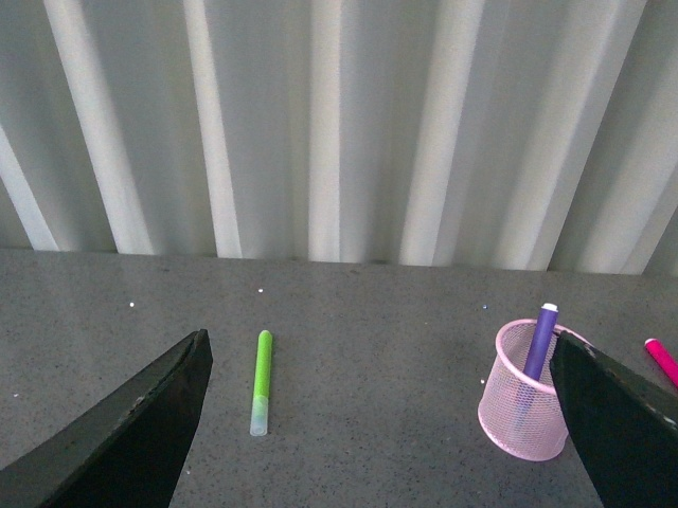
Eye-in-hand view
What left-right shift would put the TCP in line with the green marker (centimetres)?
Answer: About 8.9 cm to the left, I think.
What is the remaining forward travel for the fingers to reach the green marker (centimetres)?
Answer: 24.7 cm along the approach axis.
